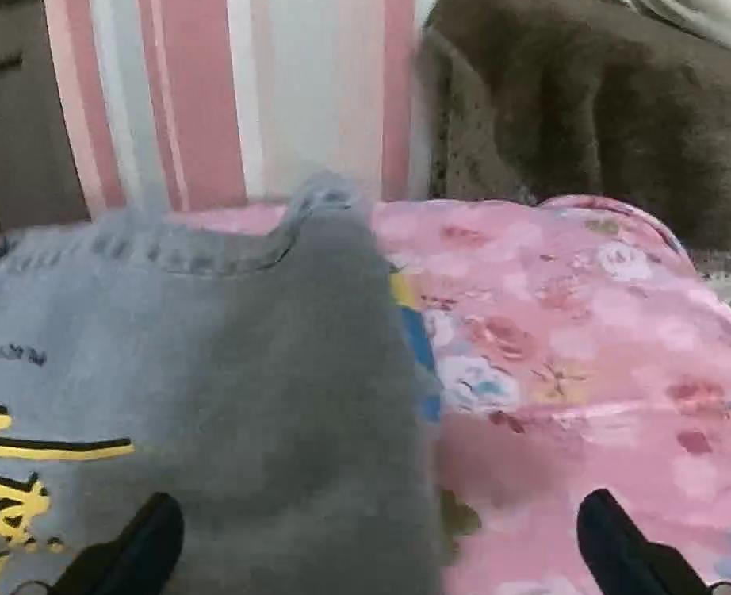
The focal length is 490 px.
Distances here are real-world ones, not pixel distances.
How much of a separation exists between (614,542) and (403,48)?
0.769m

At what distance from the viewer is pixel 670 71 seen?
11.06 inches

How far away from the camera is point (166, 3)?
0.631 m

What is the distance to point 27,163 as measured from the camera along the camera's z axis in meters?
0.622

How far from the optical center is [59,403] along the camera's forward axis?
154 millimetres

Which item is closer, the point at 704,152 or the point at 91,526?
the point at 91,526

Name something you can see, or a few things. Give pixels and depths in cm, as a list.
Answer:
- brown blanket (655, 109): 29.7 cm

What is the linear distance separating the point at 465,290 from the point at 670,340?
119mm

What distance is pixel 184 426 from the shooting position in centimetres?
14.8

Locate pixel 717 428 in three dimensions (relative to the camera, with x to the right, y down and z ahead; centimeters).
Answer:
(16.5, 5.6, 17.8)

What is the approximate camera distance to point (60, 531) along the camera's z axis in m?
0.119

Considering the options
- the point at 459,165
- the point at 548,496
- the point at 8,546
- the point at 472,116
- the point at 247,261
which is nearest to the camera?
the point at 8,546

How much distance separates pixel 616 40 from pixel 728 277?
25.0 centimetres

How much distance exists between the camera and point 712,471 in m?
0.160

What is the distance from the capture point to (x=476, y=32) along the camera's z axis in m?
0.457

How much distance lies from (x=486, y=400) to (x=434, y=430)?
3.0 cm

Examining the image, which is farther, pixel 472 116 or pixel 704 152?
pixel 472 116

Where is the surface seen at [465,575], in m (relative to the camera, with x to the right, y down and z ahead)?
(0.032, 0.089, 0.136)
